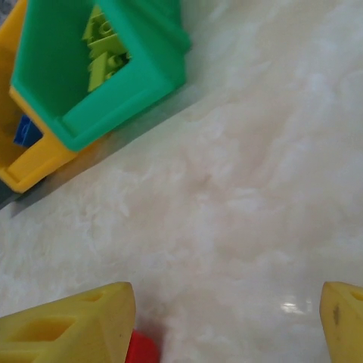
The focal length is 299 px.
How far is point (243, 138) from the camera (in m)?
0.177
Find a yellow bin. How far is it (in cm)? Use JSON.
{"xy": [14, 162], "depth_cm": 29.8}
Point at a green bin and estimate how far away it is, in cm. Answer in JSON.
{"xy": [147, 79], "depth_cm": 18.9}
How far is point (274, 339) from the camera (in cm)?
13.7
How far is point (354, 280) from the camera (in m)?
0.122
